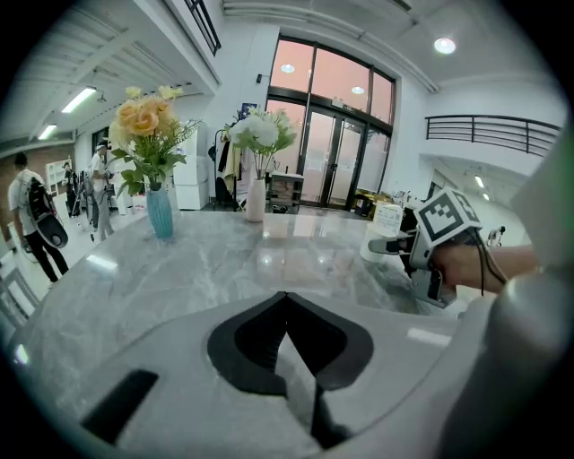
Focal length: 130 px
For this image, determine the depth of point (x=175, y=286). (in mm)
155 mm.
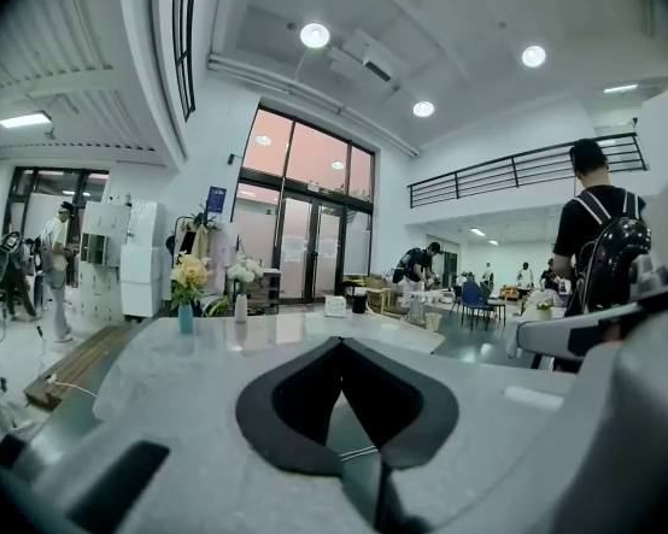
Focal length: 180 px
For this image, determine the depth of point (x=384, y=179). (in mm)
4786 mm.
